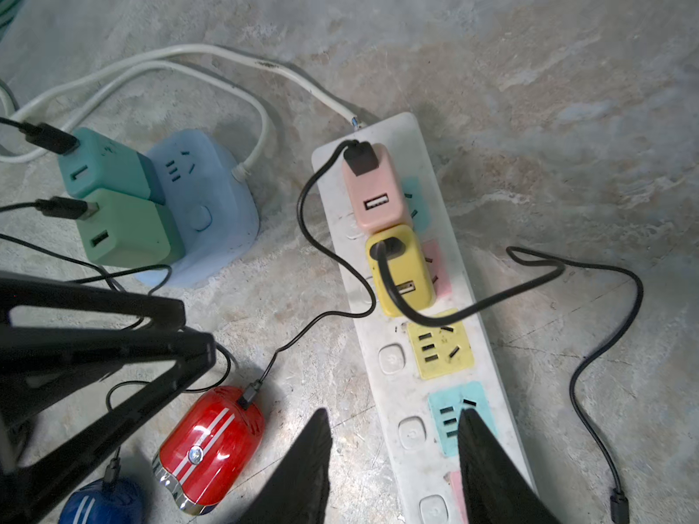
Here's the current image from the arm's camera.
Operator: Which one is the hand closer to, the red shaver located at [211, 449] or the pink adapter located at [373, 190]? Answer in a sentence.
Robot: The pink adapter sits closer.
